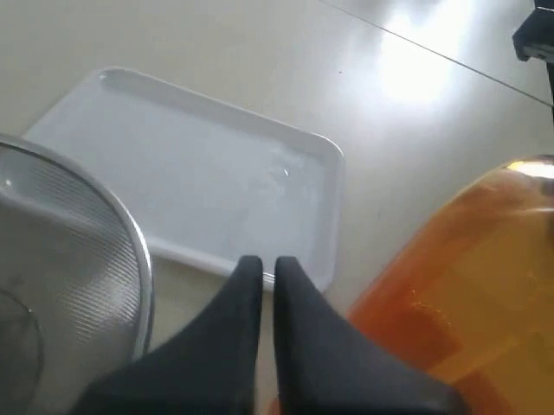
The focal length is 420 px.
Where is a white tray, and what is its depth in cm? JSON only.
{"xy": [174, 173], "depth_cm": 35.6}
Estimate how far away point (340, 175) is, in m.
0.407
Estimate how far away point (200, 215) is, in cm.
33.0
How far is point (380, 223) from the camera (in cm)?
37.8
